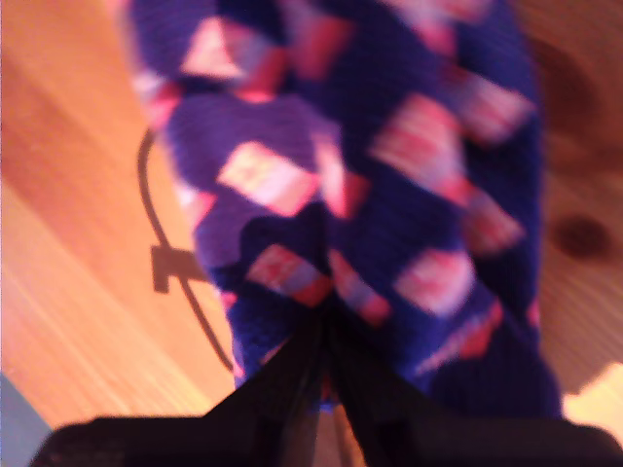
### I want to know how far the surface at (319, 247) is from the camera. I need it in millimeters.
109 mm

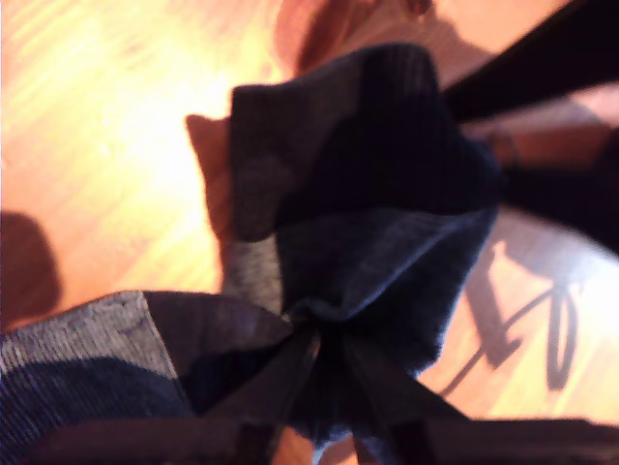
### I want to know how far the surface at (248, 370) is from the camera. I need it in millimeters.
109 mm

